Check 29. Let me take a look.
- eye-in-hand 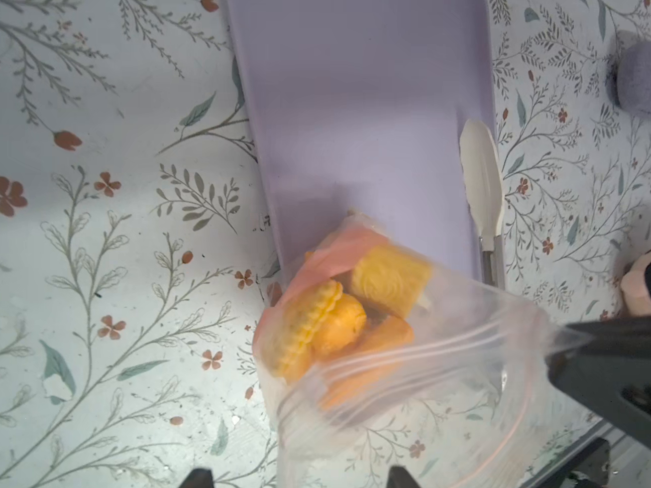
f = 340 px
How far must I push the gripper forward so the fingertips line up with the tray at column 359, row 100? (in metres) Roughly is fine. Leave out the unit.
0.21
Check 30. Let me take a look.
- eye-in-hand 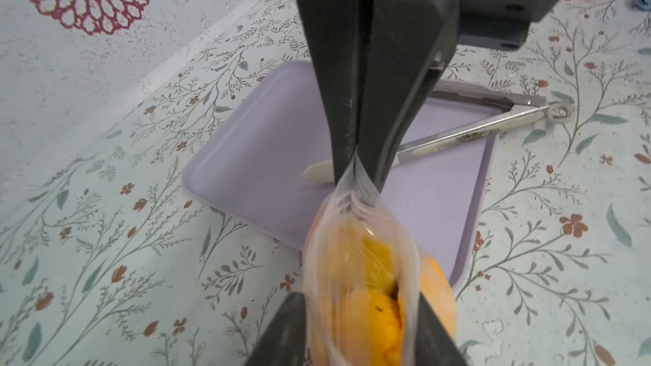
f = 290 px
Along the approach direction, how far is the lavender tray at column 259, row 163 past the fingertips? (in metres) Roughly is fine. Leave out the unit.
0.21
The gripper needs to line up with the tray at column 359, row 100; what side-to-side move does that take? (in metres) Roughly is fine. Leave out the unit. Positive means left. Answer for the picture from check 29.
-0.04
